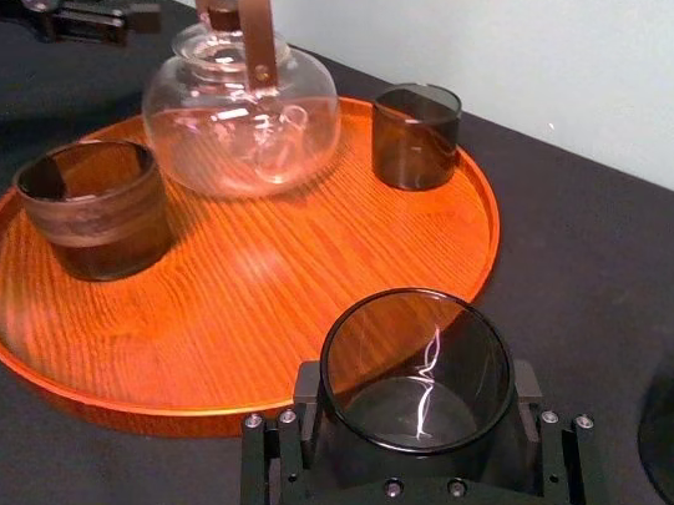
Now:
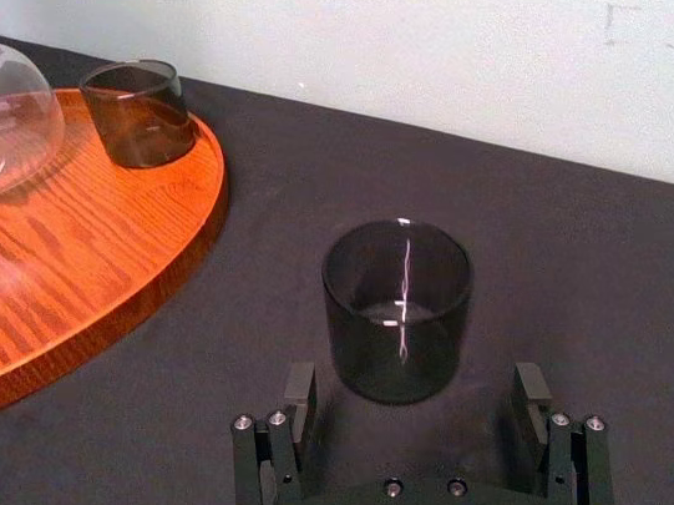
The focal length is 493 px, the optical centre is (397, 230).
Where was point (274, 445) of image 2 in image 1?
on the gripper
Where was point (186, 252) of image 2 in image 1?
[477, 298]
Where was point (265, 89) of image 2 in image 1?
[509, 123]
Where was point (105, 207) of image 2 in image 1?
[377, 225]
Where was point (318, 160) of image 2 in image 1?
[580, 215]
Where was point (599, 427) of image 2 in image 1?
on the gripper
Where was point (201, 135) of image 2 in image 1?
[462, 167]
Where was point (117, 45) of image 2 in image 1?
[365, 56]
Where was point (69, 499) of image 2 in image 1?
out of view
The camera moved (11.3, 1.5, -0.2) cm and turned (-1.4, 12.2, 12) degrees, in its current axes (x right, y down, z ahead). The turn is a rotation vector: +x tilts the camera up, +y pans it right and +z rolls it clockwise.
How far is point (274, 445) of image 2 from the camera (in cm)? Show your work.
Same point in image 1: it moves with the camera, so can't triangulate
Depth ≈ 14.7 cm
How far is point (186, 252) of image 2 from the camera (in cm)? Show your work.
Same point in image 1: (477, 298)
Lens distortion: small
With the camera's turn undone = (477, 298) rotated by (1.4, -12.2, -12) degrees = (383, 278)
Shift in x = 383 - 186 = 197 px
Pixels from centre = 383 - 397 = -14 px
Depth = (focal length × move right - pixels from centre × move ahead) / shift = (493 × 11.3 - (-14) × (-0.2)) / 197 = (5570.9 - 2.8) / 197 = 5568.1 / 197 = 28.3 cm
